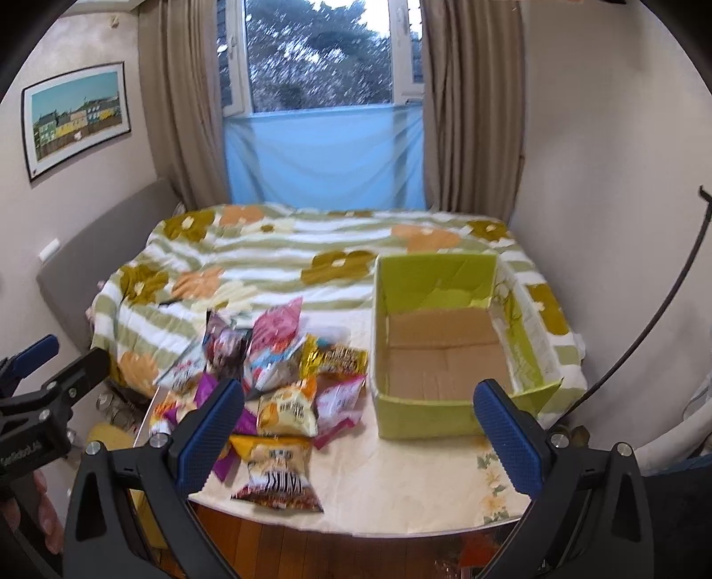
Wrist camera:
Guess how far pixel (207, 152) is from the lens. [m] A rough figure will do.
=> 1.22 m
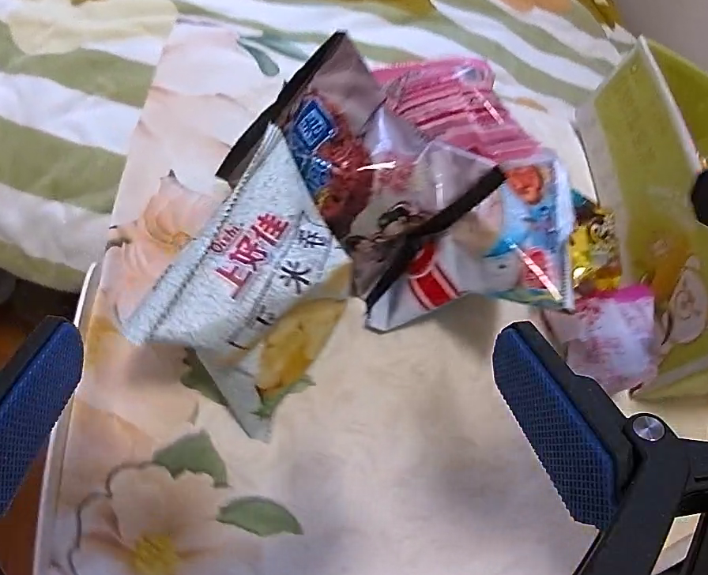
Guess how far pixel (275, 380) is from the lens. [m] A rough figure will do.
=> 0.23 m
